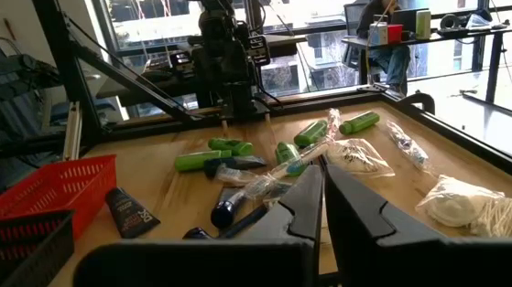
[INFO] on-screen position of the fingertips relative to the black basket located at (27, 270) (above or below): above
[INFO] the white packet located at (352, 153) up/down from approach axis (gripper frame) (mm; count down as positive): +155
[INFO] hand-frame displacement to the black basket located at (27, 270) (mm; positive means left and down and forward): +268, +172, +114
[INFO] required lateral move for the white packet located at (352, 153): right
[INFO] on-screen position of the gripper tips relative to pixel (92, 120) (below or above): below
